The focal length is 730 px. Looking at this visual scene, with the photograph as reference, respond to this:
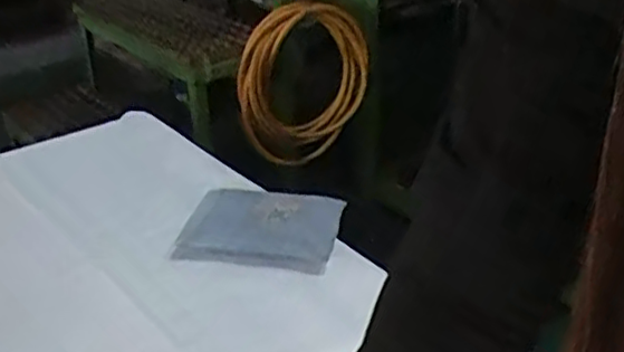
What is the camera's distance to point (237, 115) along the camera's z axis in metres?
1.751

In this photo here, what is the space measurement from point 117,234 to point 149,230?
4.1 cm

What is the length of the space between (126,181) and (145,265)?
8.10 inches

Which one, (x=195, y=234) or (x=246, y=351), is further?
(x=195, y=234)

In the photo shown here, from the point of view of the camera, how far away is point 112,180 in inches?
38.86

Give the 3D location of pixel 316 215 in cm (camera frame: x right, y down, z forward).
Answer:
(0.5, 4.2, 79.3)

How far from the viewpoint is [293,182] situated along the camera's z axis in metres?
2.137

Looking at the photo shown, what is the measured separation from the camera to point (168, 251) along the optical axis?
32.08 inches

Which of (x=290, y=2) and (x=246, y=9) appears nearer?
(x=290, y=2)

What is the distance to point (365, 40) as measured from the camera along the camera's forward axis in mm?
1796

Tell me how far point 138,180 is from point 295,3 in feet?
2.764

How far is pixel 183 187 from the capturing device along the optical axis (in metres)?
0.947

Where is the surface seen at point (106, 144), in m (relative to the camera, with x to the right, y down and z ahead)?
(-0.295, -0.045, 1.056)

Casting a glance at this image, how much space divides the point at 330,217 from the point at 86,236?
0.305 metres

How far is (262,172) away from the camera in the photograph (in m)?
1.833

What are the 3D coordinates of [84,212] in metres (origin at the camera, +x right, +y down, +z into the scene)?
(-0.286, 0.046, 0.924)

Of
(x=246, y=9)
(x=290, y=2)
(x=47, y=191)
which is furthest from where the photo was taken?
(x=246, y=9)

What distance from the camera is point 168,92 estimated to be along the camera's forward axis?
100.13 inches

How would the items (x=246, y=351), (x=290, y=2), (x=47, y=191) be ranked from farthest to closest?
(x=290, y=2), (x=47, y=191), (x=246, y=351)

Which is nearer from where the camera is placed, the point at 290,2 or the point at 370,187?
the point at 290,2

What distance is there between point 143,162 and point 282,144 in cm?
79.8

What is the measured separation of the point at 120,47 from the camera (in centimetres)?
232.2

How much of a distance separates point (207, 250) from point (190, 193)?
16.4 cm
